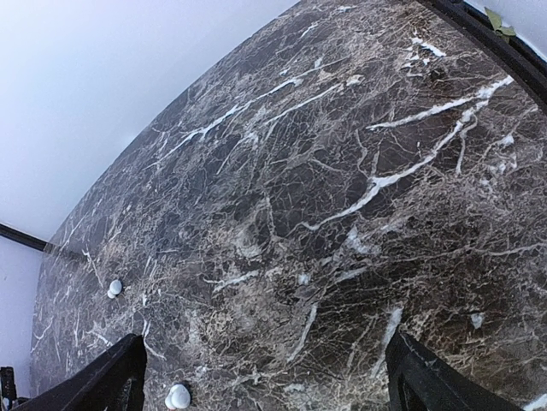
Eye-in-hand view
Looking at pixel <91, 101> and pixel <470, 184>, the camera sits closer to pixel <470, 184>.
